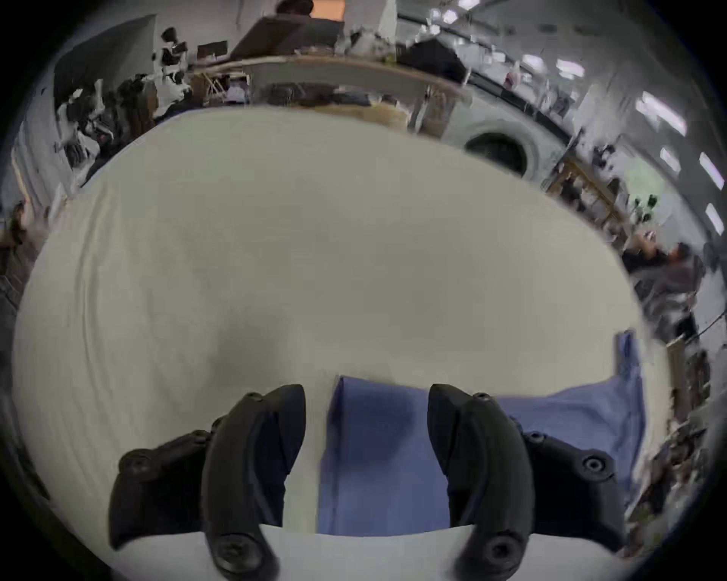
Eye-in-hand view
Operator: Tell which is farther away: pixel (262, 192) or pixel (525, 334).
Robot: pixel (262, 192)
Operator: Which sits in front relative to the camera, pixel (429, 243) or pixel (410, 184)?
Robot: pixel (429, 243)
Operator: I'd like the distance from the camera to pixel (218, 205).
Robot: 209 mm
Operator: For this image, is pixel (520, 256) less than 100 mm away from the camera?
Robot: no
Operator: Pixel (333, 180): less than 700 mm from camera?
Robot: yes
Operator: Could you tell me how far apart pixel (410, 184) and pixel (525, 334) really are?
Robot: 263 mm
